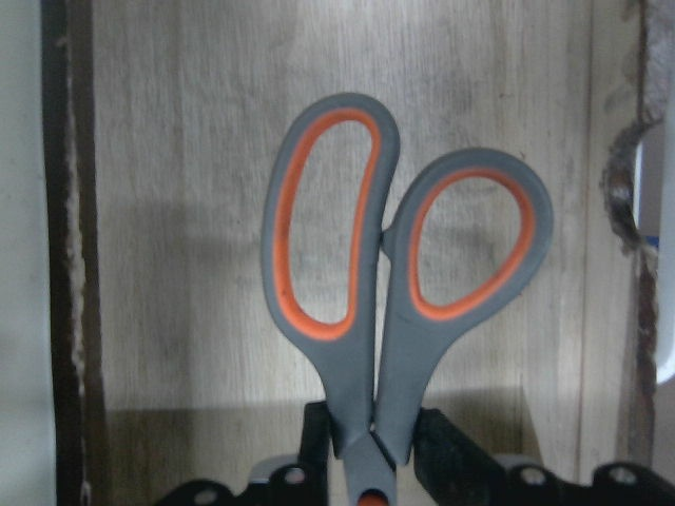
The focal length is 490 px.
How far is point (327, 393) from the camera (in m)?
0.15
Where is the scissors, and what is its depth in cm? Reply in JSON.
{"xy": [373, 429], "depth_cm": 15.2}
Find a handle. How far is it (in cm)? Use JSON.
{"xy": [339, 347], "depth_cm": 14.6}
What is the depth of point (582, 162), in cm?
19.4
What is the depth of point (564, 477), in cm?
21.4
